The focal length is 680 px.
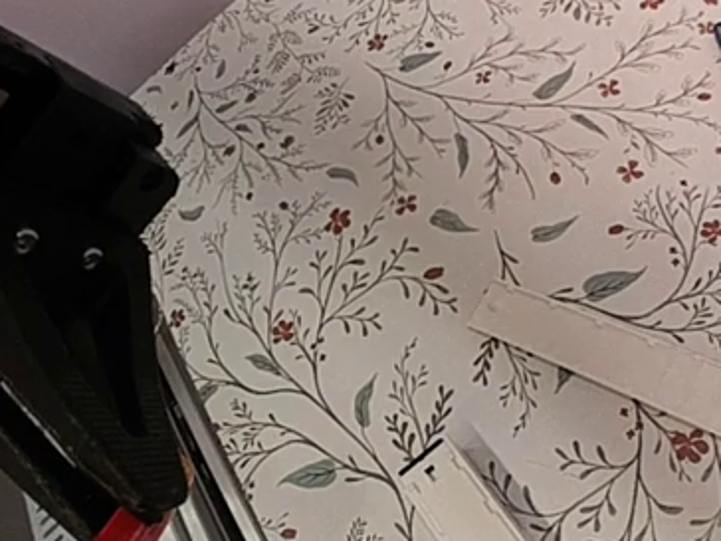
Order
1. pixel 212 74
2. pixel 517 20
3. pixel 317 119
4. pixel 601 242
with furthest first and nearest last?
pixel 212 74
pixel 317 119
pixel 517 20
pixel 601 242

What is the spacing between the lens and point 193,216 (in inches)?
19.41

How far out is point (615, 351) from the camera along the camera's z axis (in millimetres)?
294

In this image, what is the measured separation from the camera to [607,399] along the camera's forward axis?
28.5 cm

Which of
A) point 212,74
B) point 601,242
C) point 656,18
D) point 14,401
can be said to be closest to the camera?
point 14,401

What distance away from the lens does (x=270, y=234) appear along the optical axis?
17.41 inches

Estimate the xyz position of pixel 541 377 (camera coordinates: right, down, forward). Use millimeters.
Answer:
(85, 49, 306)

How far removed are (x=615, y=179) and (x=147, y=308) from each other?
26.6 cm

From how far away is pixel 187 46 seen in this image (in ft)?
2.129

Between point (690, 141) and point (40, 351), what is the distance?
1.068 feet

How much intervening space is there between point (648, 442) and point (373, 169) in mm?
241

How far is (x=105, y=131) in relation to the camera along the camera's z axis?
152 mm

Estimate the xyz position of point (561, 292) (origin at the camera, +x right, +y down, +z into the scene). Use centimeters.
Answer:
(9.9, 1.1, 32.3)

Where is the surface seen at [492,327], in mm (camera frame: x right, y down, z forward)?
(65, 28, 331)

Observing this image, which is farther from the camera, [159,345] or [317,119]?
[317,119]

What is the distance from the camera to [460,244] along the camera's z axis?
0.366m

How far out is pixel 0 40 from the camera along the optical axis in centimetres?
12.8

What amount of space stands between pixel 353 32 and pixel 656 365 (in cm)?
35.6

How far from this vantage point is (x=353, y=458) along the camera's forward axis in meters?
0.329

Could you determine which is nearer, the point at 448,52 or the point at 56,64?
the point at 56,64

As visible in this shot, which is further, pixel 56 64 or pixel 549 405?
pixel 549 405

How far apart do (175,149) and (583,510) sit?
0.437 metres

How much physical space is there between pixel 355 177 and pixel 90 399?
32.6cm
